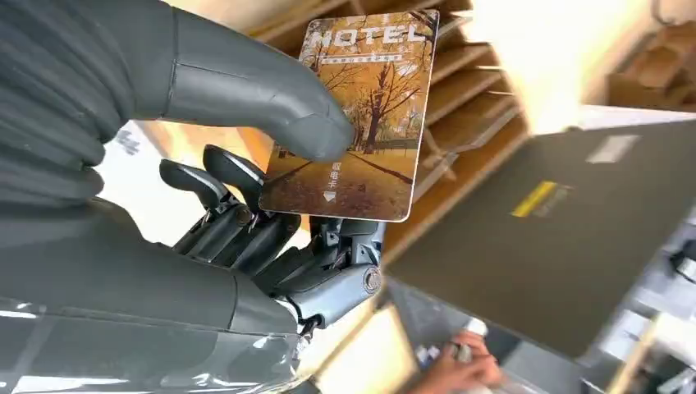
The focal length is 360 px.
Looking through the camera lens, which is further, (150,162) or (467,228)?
(467,228)

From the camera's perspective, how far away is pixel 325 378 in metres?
0.466

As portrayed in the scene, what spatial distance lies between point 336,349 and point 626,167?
15.71 inches

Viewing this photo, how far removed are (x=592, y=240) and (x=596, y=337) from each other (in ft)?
0.352

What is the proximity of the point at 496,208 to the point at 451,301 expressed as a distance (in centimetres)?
15.6

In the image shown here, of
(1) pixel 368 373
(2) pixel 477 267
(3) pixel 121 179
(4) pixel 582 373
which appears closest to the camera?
(3) pixel 121 179

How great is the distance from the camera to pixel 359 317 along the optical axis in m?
0.469

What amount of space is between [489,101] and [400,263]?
8.44 inches

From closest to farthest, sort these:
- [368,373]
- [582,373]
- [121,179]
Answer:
[121,179] → [368,373] → [582,373]

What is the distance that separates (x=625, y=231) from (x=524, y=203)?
0.117m

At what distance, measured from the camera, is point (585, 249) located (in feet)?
1.027

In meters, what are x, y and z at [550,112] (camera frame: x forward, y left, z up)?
(0.622, -0.356, 0.153)

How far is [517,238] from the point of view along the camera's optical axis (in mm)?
370

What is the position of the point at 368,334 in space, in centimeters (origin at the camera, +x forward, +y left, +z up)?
(49.2, -2.7, -18.7)

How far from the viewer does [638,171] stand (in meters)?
0.368

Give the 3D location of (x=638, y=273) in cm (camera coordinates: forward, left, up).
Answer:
(26.8, -22.1, -5.7)

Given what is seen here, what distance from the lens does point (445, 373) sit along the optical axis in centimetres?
57.1

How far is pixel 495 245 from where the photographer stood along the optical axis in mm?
378

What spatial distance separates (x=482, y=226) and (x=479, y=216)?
2.4cm

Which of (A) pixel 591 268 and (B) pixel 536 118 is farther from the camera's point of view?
(B) pixel 536 118

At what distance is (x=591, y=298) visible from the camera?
0.270 metres

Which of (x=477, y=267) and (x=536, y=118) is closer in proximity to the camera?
(x=477, y=267)

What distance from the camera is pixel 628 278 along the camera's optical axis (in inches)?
10.58
